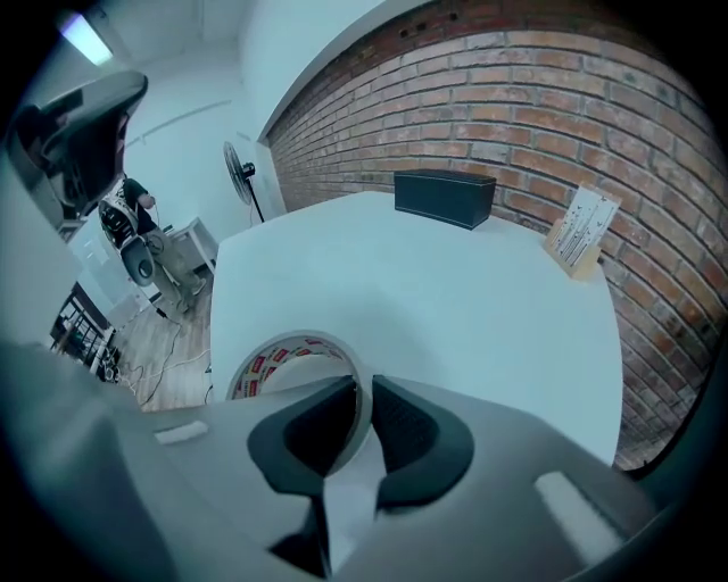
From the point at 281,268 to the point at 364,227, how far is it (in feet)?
0.629

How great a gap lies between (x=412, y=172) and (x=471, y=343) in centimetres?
38.0

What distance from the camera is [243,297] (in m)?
0.230

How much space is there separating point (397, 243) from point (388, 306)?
0.480 feet

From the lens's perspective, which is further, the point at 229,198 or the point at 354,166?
the point at 229,198

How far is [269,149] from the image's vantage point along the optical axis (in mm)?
1957

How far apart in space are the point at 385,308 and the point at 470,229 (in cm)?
26.7

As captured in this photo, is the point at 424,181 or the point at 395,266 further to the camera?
the point at 424,181

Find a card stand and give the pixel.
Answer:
(584, 246)

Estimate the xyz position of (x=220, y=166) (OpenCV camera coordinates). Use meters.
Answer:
(-1.986, -1.721, 1.684)

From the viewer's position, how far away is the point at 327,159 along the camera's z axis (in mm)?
1031

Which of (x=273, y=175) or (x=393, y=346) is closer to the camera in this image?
(x=393, y=346)

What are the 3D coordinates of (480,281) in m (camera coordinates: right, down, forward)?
(0.154, -0.010, 0.198)

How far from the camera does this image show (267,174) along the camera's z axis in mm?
2151

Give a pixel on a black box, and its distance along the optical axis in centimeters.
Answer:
(445, 197), 30.7 centimeters

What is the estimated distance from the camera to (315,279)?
0.792 ft

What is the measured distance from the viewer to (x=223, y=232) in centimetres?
215.7

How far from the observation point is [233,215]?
2.143m

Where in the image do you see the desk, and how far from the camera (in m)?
[455,297], 0.185 m

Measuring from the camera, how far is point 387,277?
0.735 ft
